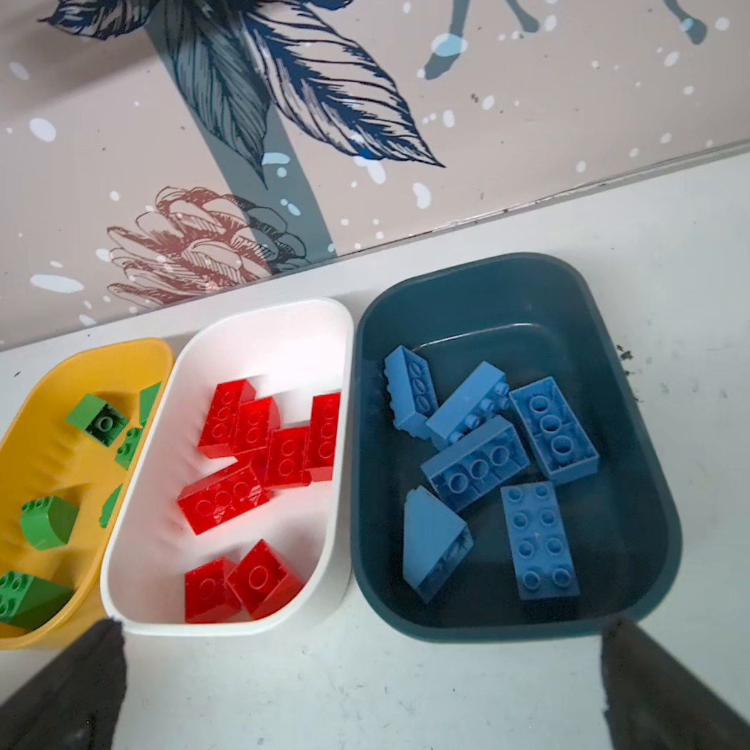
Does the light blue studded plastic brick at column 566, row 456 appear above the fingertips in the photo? Yes.
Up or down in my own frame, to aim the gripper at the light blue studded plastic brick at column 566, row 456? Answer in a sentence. In the tool frame, pointing straight at the light blue studded plastic brick at column 566, row 456 requires the gripper to move down.
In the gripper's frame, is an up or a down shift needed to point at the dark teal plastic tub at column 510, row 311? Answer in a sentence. In the gripper's own frame, pointing straight at the dark teal plastic tub at column 510, row 311 requires the gripper to move down.
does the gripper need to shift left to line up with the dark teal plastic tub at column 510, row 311 No
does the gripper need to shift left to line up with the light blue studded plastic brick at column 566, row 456 No
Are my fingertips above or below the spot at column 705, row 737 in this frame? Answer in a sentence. In the frame, the fingertips are above the spot at column 705, row 737.
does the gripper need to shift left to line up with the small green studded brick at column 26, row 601 Yes
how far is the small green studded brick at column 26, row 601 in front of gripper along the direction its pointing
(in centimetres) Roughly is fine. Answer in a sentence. Projected onto the approach axis, the distance from the fingertips to the small green studded brick at column 26, row 601 comes to 18 cm.
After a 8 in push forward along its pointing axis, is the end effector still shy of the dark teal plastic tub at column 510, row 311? Yes
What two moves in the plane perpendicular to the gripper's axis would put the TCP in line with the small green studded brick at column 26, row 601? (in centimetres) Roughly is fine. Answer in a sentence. The alignment correction needed for the small green studded brick at column 26, row 601 in the gripper's frame is 25 cm to the left and 22 cm down.
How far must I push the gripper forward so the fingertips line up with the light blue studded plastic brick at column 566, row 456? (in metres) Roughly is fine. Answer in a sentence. Measured along the approach axis, the fingertips are short of the light blue studded plastic brick at column 566, row 456 by 0.18 m.
